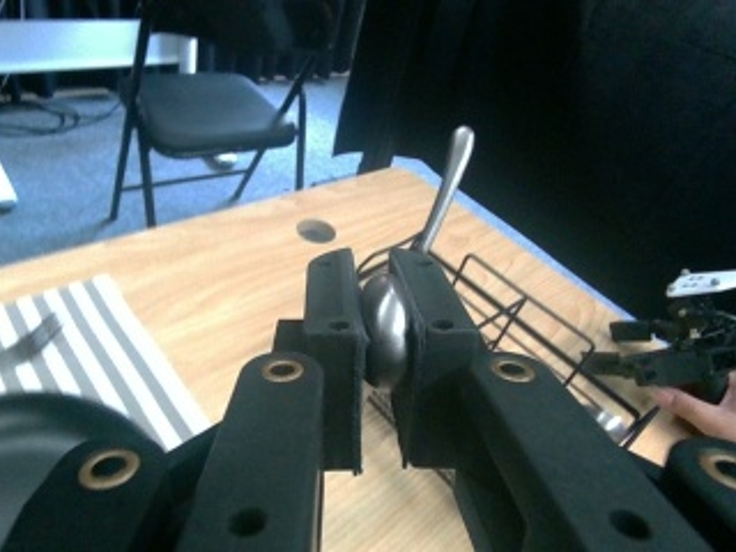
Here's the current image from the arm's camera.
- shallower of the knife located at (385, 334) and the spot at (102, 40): The knife located at (385, 334)
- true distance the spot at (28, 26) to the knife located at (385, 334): 2.18 metres
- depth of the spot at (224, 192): 1.69 metres
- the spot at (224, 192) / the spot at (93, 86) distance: 0.98 metres
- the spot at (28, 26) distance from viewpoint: 1.66 metres
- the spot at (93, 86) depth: 2.09 metres
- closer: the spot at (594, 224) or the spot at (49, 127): The spot at (594, 224)
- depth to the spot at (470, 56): 1.61 metres
